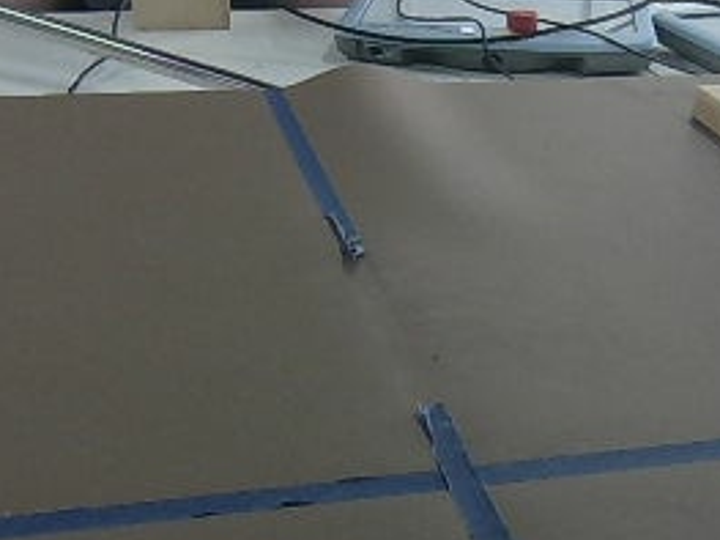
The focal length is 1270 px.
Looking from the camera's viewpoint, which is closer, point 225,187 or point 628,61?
point 225,187

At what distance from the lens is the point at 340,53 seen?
1.20 metres

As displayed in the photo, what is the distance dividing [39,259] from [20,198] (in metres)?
0.07

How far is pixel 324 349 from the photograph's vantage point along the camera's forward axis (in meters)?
0.42

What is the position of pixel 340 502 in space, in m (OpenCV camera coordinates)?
(-0.005, 0.062, 0.338)

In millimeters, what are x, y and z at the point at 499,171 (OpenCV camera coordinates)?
(64, -45, 587)

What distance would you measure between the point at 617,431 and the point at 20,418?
0.17 m

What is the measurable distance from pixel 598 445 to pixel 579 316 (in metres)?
0.09

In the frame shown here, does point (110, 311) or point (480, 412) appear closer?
point (480, 412)

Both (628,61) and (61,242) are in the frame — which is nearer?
(61,242)

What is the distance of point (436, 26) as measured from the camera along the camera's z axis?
3.874 ft

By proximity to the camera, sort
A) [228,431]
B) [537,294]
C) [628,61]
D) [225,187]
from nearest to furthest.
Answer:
[228,431] → [537,294] → [225,187] → [628,61]

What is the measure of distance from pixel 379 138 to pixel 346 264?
161 mm

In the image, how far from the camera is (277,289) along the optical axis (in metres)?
0.47

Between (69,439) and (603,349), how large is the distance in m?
0.17

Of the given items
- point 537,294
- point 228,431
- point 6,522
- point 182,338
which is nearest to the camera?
point 6,522

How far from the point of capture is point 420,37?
115.8 centimetres

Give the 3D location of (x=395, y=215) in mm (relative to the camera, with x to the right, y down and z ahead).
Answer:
(15, -23, 534)

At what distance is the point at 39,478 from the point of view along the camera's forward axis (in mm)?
348

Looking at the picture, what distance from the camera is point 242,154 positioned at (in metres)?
0.60

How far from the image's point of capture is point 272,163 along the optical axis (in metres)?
0.59

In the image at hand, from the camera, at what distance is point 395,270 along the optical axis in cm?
48.2

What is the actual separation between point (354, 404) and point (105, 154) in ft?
0.85
